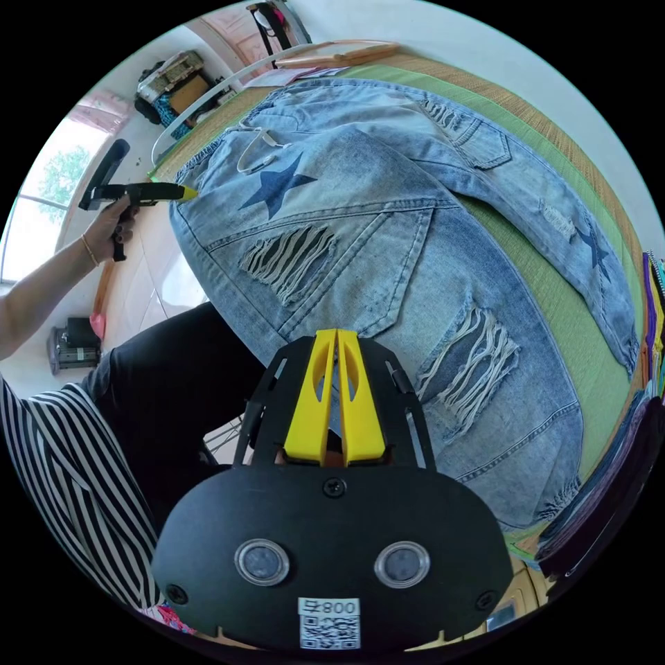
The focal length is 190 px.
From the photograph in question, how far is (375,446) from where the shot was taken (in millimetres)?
61

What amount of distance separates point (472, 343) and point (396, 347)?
0.313ft

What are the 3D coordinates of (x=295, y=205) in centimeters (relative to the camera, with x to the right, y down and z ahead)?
(-5.6, -18.7, 23.3)

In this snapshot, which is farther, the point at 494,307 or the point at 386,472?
the point at 494,307

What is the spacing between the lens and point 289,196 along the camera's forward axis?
0.236 m

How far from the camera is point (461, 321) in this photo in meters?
0.202

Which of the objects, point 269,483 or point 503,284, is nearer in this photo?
point 269,483

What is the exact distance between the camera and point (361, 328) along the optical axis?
223 millimetres

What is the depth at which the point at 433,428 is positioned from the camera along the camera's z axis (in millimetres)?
204

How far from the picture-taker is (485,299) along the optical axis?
196 millimetres

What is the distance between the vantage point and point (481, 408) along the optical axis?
193mm

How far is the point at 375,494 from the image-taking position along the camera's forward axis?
0.043 meters

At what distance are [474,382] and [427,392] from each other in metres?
0.063

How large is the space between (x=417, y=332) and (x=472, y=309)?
0.077m

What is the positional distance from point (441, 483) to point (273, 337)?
0.214m

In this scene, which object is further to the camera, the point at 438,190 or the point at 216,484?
the point at 438,190

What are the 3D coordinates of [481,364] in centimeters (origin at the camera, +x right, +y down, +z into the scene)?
(17.7, 3.0, 19.6)

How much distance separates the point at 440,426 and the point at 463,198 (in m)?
0.313

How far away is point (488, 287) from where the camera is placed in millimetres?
195

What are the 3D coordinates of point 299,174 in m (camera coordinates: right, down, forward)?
(-0.054, -0.245, 0.226)
